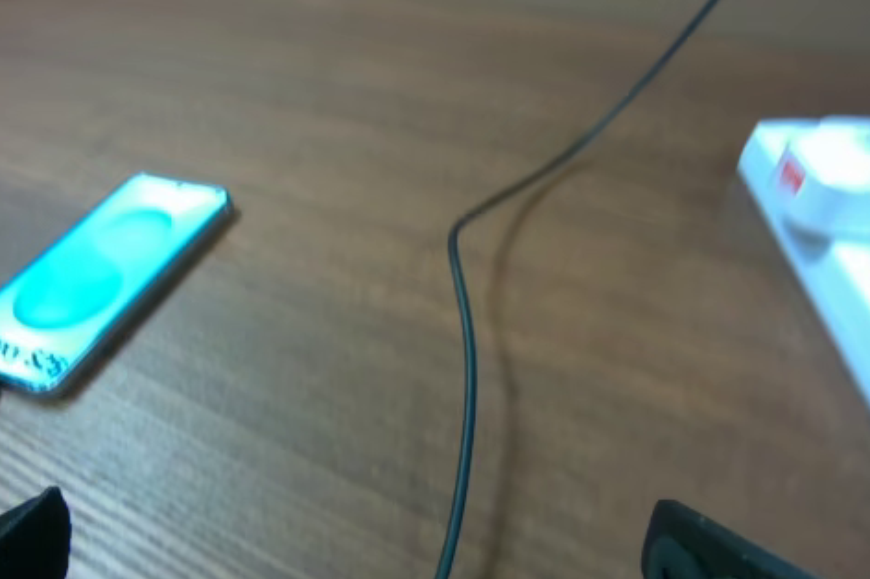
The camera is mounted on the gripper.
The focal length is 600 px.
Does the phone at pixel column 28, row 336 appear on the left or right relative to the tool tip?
left
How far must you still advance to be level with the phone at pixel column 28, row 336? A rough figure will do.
0.16 metres
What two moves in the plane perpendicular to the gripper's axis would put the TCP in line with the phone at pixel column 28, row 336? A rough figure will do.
0.14 metres left and 0.05 metres down
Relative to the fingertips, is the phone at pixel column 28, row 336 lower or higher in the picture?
higher
